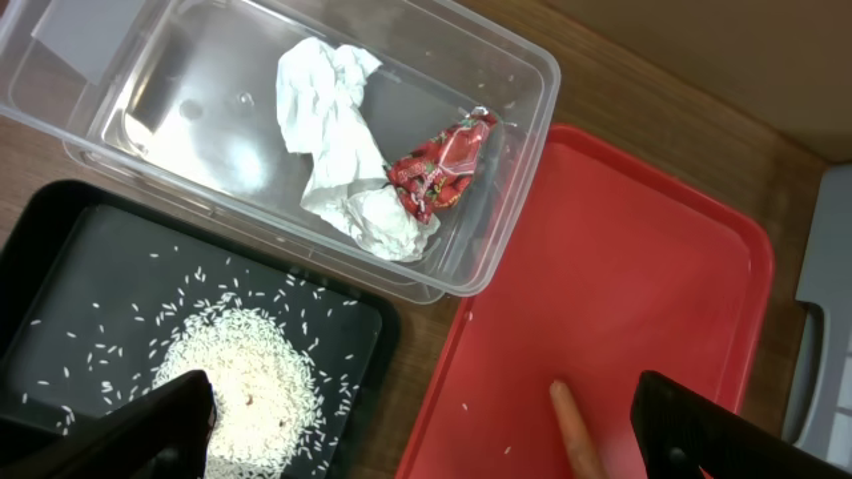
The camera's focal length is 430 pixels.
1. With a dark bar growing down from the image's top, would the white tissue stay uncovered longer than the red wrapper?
No.
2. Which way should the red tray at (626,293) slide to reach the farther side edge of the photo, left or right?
Left.
